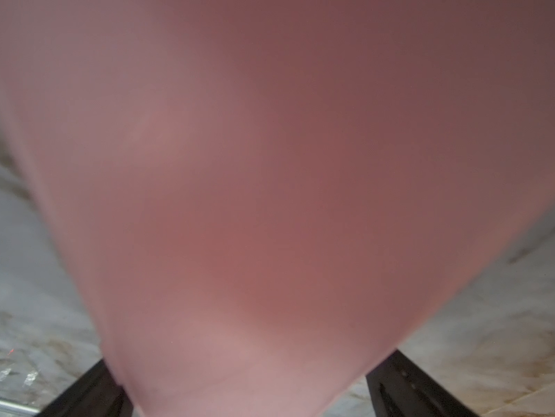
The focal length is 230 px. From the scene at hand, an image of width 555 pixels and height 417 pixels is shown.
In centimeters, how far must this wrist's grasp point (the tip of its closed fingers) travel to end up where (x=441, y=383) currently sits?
10.4

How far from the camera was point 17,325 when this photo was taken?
0.074 metres

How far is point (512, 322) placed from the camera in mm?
92

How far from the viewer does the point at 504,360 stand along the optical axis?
114mm

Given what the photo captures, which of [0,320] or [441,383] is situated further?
[441,383]

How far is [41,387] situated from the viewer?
107mm

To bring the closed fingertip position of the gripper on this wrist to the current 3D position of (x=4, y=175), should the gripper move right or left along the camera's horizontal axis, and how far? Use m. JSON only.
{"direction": "left", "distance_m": 0.048}

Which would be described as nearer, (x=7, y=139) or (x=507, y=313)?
(x=7, y=139)

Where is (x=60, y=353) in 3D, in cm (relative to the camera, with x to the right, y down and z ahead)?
(-9.3, 5.8, 8.7)

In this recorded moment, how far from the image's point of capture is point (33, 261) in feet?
0.187

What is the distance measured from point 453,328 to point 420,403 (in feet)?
0.125

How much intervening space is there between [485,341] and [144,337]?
130 mm

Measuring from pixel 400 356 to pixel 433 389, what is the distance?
12mm

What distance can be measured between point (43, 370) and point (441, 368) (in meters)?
0.187

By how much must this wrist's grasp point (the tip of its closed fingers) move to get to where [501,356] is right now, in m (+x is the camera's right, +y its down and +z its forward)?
(0.106, 0.006, 0.017)

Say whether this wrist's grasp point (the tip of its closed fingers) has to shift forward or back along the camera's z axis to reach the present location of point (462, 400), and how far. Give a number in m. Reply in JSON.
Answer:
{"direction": "forward", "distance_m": 0.052}

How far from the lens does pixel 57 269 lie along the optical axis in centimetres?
5.9

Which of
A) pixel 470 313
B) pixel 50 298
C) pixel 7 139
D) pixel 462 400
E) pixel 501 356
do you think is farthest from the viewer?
pixel 462 400

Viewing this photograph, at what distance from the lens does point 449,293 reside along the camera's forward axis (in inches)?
3.10

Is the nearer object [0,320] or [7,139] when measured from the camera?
[7,139]

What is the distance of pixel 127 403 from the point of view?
76 mm

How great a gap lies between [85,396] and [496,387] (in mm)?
190

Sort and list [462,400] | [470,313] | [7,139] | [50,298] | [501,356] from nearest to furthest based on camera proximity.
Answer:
[7,139] → [50,298] → [470,313] → [501,356] → [462,400]

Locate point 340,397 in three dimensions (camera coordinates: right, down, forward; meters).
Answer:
(0.035, 0.100, 0.133)

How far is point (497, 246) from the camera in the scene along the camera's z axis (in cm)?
6.8

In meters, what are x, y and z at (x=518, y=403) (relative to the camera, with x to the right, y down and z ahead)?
(0.145, 0.111, 0.155)

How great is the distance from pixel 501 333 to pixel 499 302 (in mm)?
24
